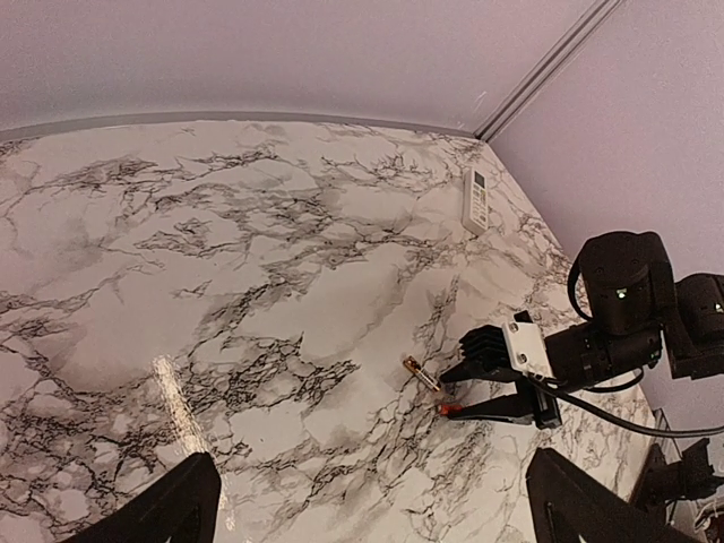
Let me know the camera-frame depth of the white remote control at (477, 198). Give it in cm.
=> 56.8 cm.
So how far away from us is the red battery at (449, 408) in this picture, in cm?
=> 35.1 cm.
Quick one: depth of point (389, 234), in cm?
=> 44.4 cm.
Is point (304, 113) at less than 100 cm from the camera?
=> Yes.
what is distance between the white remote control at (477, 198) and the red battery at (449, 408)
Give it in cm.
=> 34.3 cm.
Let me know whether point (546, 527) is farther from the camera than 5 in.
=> No.
